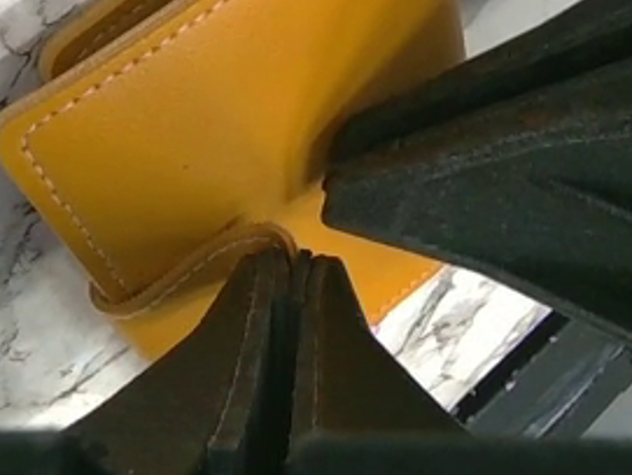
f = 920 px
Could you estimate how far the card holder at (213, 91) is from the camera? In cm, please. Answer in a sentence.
Measured from the camera, the card holder at (213, 91) is 12.9 cm away.
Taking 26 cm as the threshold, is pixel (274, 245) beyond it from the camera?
No.
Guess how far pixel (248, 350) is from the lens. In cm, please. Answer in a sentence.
Measured from the camera, pixel (248, 350) is 10.3 cm away.
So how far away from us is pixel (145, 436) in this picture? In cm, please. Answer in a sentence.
The distance between the lens and pixel (145, 436) is 7.9 cm.
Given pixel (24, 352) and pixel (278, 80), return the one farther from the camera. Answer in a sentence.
Depth comparison of pixel (24, 352) and pixel (278, 80): the farther is pixel (24, 352).
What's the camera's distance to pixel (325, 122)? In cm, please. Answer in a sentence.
The camera depth at pixel (325, 122) is 14.9 cm.
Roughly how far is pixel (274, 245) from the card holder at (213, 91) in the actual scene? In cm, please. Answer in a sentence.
Between pixel (274, 245) and the card holder at (213, 91), the distance is 3.1 cm.
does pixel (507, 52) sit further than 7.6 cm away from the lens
Yes.
